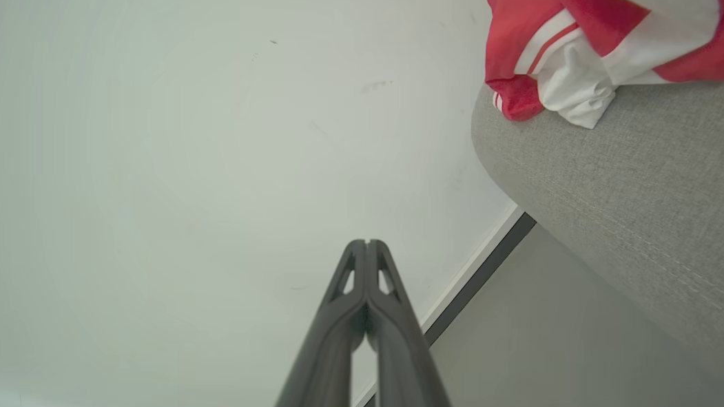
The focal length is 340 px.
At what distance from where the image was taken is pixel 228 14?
50.4cm

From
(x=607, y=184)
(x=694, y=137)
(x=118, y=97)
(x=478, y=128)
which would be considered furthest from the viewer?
(x=118, y=97)

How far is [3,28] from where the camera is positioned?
1.573 feet

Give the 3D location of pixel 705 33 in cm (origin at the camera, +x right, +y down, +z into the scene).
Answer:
(15.7, -7.9, 14.7)

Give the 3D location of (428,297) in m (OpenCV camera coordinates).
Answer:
(0.150, 0.218, 0.763)

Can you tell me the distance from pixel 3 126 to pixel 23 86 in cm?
8.2

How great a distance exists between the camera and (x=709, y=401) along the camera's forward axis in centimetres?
34.1

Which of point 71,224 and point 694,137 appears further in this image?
point 71,224

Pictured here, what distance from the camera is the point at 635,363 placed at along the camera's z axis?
42.8 centimetres

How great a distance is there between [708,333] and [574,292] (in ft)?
1.477

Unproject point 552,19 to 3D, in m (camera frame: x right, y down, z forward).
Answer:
(0.112, -0.109, 0.201)

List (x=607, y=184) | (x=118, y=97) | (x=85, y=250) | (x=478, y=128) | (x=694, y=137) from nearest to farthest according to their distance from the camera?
(x=694, y=137) < (x=607, y=184) < (x=478, y=128) < (x=118, y=97) < (x=85, y=250)

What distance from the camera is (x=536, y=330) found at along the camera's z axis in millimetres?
590

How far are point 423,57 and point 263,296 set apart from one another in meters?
0.561

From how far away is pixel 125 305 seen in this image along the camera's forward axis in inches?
27.52

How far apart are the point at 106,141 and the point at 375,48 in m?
0.463

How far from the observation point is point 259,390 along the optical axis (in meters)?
0.840

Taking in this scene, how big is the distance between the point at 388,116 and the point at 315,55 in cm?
15.0

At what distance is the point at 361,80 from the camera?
1.822 feet

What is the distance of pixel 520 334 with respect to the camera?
24.34 inches

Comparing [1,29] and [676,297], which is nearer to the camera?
[676,297]

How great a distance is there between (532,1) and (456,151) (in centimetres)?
41.3

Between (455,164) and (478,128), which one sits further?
(455,164)
